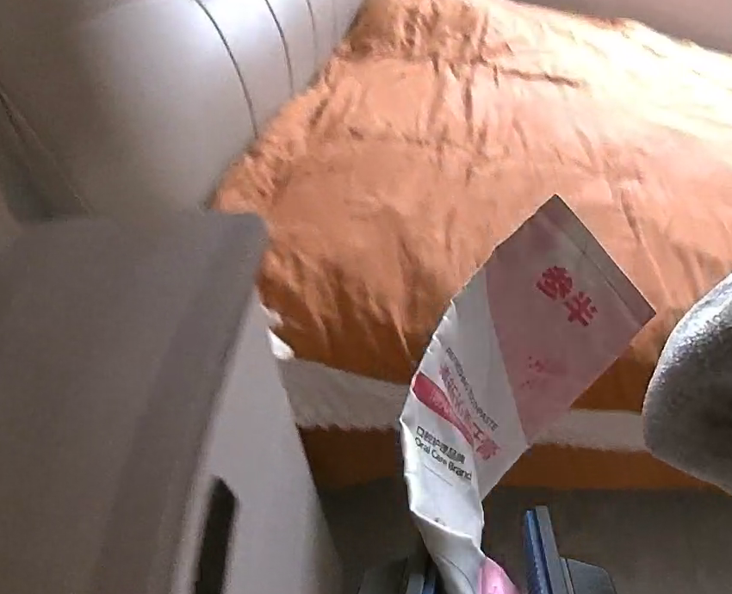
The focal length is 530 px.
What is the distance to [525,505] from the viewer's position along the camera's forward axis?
94.6 cm

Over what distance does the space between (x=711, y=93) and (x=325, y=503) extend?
1.488m

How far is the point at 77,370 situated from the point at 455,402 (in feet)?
0.595

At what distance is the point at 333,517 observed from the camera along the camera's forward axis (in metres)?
0.956

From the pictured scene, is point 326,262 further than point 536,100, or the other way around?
point 536,100

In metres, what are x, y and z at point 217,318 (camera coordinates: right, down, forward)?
(-0.070, 0.008, 0.243)

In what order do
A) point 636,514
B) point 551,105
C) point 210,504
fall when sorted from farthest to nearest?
point 551,105
point 636,514
point 210,504

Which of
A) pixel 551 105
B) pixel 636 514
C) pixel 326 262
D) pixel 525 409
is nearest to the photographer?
pixel 525 409

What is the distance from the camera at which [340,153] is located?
0.843 meters

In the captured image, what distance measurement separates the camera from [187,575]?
216 mm

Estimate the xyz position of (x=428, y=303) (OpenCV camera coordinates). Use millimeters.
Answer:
(73, 7, 620)

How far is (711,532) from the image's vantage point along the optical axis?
85.1 cm

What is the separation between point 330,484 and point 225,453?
2.070 ft

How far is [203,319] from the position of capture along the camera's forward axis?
0.241m

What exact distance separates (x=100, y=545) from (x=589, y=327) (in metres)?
0.184

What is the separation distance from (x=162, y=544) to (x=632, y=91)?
4.474 ft

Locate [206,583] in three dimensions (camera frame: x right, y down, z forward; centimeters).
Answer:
(-8.9, 14.0, 23.8)

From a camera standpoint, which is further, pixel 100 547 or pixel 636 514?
pixel 636 514

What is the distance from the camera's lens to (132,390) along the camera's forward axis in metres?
0.213

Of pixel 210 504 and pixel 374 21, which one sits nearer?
pixel 210 504

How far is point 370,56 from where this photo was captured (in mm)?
1197

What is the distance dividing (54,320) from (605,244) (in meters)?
0.681

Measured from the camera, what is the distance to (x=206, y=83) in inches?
24.52
